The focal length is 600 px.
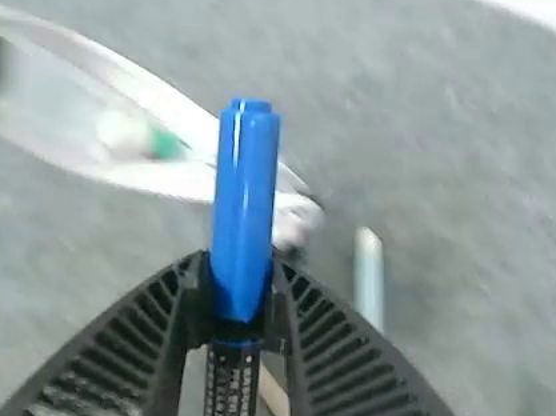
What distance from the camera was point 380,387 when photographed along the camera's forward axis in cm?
9.6

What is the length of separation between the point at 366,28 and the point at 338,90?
0.264 ft

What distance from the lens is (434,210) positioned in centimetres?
43.4

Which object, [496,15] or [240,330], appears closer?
[240,330]

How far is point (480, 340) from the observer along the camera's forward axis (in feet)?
1.241

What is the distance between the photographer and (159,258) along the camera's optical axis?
15.79 inches

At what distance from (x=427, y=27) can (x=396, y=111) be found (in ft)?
0.343

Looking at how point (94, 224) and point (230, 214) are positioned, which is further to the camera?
point (94, 224)

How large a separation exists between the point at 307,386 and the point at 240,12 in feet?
1.640

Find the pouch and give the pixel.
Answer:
(68, 80)

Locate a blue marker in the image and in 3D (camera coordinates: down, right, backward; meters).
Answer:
(242, 188), at (-0.004, -0.007, -0.122)

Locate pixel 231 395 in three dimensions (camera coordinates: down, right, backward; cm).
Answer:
(4.0, -1.0, -13.2)

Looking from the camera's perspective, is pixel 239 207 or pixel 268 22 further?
pixel 268 22

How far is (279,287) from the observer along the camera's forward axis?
0.122m

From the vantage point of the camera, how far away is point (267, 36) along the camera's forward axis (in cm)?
53.1

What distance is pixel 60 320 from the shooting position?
385mm

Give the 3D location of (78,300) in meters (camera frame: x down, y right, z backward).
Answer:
(0.059, -0.128, -0.391)

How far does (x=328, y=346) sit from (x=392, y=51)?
0.451m

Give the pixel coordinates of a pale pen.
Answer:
[370, 274]

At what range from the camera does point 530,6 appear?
54.1cm
